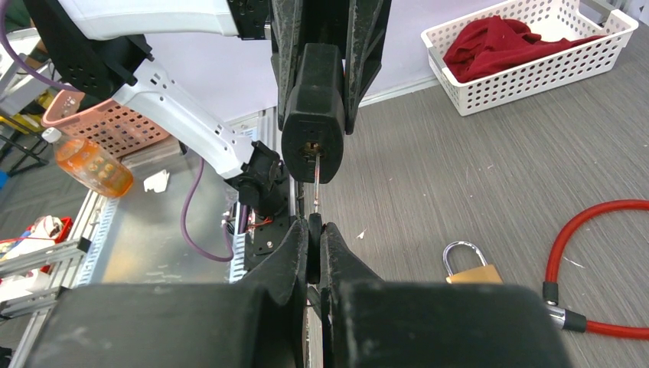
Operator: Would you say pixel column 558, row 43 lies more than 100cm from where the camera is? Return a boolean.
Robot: false
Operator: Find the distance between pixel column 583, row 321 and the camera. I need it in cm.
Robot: 37.7cm
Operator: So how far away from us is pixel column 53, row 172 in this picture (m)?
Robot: 2.680m
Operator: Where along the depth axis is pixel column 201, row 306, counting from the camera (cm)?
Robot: 3.3cm
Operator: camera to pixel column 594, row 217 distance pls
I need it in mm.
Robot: 457mm
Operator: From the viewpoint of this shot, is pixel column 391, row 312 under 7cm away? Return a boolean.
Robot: true
